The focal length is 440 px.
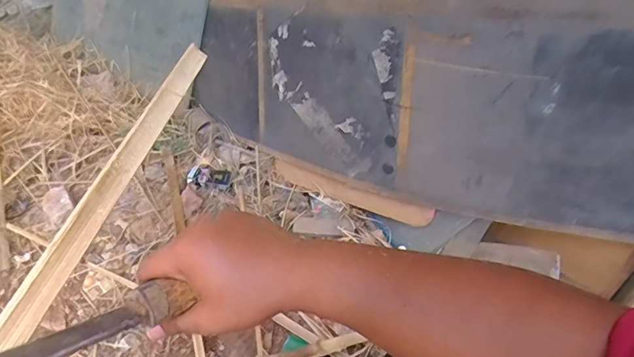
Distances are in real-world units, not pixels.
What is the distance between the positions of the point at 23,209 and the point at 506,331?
1150 millimetres

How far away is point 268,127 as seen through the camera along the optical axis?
1.140m

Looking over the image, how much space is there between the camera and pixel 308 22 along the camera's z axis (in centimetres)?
93.9

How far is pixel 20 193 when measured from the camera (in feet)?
3.585

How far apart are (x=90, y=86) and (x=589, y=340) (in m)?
1.444

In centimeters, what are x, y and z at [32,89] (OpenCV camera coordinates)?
(-80.8, -25.2, 124.0)

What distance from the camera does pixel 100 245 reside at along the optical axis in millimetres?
995

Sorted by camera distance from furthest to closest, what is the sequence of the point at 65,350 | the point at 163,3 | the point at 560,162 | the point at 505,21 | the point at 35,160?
the point at 163,3 → the point at 35,160 → the point at 560,162 → the point at 505,21 → the point at 65,350

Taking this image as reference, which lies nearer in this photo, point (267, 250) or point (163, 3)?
point (267, 250)

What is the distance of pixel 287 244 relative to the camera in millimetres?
321

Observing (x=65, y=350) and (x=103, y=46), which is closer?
(x=65, y=350)

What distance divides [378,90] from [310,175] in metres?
0.309

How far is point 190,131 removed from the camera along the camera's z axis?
49.43 inches

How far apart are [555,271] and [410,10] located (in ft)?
1.919

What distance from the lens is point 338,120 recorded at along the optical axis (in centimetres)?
96.8

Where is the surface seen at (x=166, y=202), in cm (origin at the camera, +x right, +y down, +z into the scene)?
(-36.2, 5.8, 105.5)

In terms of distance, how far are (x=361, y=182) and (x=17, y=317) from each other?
0.756m

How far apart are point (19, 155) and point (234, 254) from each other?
1105 mm

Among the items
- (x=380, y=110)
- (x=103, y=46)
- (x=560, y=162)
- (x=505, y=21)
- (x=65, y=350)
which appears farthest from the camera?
(x=103, y=46)

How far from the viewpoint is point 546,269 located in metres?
0.882

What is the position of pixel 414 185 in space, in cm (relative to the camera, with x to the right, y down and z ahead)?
(19.9, 1.4, 89.1)

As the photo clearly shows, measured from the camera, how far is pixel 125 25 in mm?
1415

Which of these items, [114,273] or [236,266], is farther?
[114,273]
